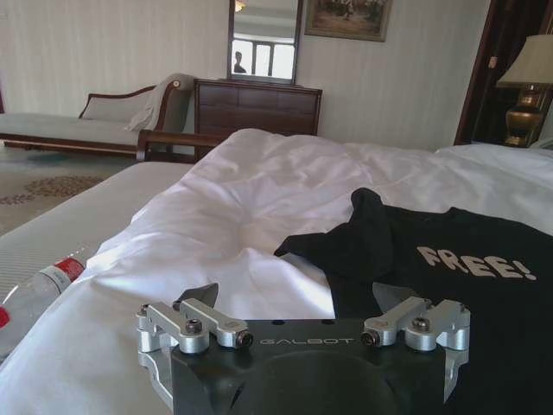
depth excess of pixel (372, 49) over the shirt seen at (449, 285) (m) = 2.95
distance from camera to pixel (108, 322) (m) = 0.27
nearer item, pixel (79, 91) vs pixel (492, 313) = pixel (492, 313)
further back: pixel (50, 215) or pixel (149, 114) = pixel (149, 114)
pixel (367, 100) depth estimate (m) = 3.56
Euclidean pixel (108, 322)–pixel (50, 215) (m) = 0.89
